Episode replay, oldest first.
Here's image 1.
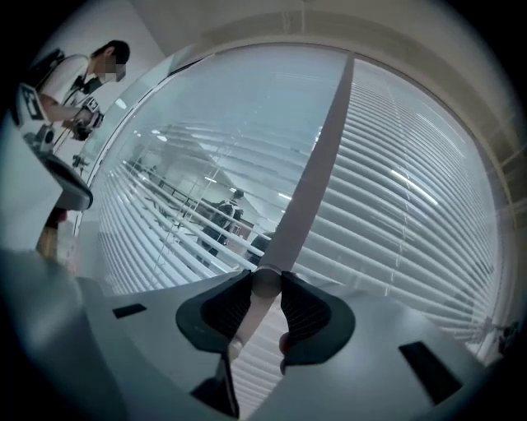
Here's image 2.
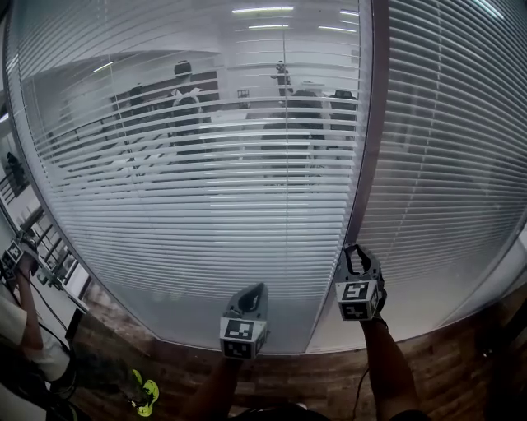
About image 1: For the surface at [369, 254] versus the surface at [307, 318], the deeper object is the surface at [369, 254].
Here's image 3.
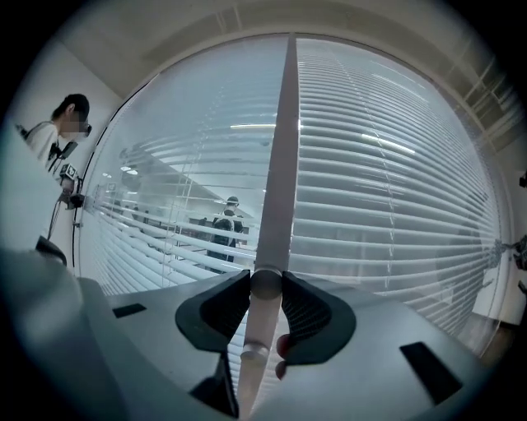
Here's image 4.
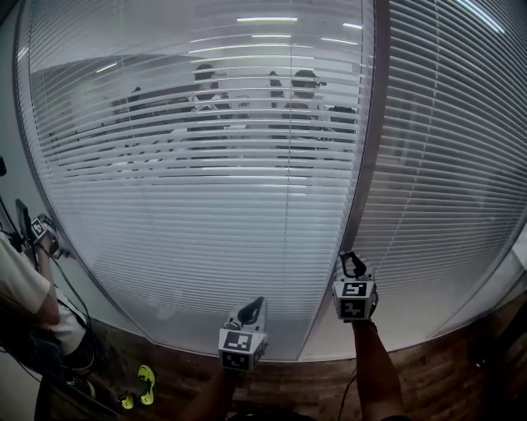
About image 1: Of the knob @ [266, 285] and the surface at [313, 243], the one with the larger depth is the surface at [313, 243].
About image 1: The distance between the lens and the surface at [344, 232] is 13.0 cm.
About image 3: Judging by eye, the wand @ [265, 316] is 9.6 cm from the camera.
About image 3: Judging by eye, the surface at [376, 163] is 12.7 cm from the camera.
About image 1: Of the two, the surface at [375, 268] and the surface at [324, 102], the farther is the surface at [324, 102].
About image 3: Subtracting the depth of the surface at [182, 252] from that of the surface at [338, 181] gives -2.8 cm.
